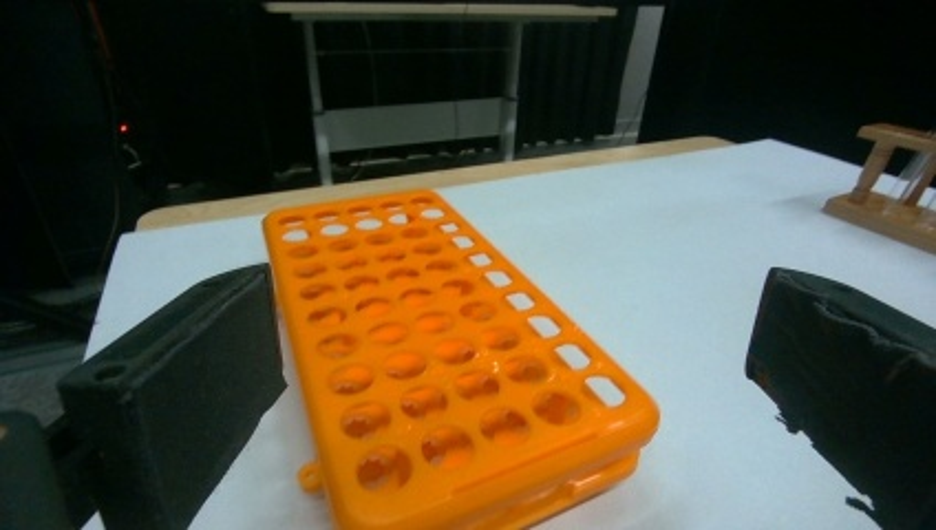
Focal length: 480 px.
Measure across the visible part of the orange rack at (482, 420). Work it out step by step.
Real size ~ 12.6 cm
Edge pixels: (301, 381), (592, 341)
Size in pixels = sqrt((592 - 301)**2 + (381 - 341)**2) = 294 px
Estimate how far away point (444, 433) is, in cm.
17.4
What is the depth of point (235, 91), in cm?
151.3
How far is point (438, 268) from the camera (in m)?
0.274
